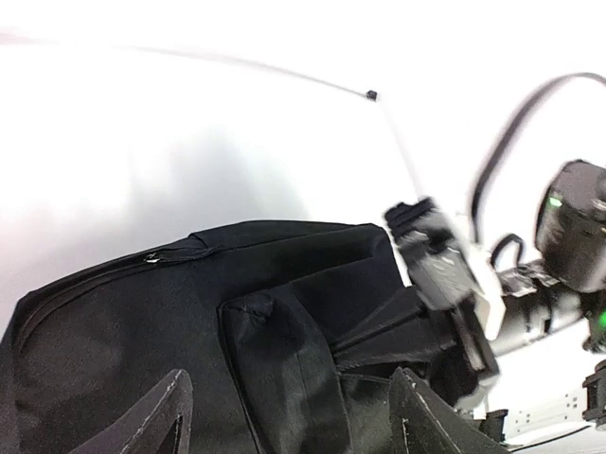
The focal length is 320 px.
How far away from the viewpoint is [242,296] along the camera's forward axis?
207 millimetres

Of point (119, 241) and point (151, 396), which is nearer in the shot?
point (151, 396)

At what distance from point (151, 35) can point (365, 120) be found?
460mm

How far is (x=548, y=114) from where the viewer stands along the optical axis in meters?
0.49

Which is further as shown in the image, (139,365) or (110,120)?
(110,120)

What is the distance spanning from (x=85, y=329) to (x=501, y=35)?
83.4 cm

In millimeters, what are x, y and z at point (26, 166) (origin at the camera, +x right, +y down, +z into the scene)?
(-252, -51, 226)

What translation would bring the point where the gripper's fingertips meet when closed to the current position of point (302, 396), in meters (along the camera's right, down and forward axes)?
(0.004, 0.057, 0.086)

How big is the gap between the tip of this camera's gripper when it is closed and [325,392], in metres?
0.10

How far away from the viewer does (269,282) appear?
22.7 cm

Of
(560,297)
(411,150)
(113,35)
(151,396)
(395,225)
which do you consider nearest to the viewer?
(151,396)

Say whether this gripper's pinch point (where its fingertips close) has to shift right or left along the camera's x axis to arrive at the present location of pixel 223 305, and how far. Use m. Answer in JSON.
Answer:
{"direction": "left", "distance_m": 0.046}

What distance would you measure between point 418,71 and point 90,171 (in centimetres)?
71.8

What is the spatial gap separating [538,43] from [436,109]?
294 mm

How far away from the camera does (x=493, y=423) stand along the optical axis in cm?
44.7

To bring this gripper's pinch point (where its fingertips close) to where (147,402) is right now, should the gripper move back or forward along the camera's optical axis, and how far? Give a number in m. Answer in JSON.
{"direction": "back", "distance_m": 0.025}

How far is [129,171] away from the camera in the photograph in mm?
300

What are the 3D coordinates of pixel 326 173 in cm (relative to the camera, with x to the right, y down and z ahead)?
(5.0, -7.6, 50.8)

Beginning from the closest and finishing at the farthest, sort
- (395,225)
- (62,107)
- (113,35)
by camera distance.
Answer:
(395,225)
(62,107)
(113,35)

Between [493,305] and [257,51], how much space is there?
50.5 cm

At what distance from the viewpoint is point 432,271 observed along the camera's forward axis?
12.1 cm

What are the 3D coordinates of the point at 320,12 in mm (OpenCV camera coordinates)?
(41, -333, 441)

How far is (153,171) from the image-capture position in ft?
1.05

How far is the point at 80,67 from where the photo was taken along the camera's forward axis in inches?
11.31

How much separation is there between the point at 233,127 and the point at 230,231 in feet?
0.72

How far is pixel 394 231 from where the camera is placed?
0.413 feet

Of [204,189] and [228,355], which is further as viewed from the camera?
[204,189]
